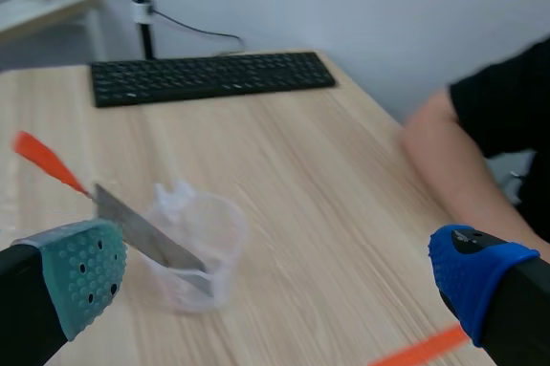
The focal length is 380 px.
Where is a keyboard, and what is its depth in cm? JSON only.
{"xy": [121, 83], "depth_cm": 58.4}
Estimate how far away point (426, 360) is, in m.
0.360
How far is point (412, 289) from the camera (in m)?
0.415
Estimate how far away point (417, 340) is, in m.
0.373
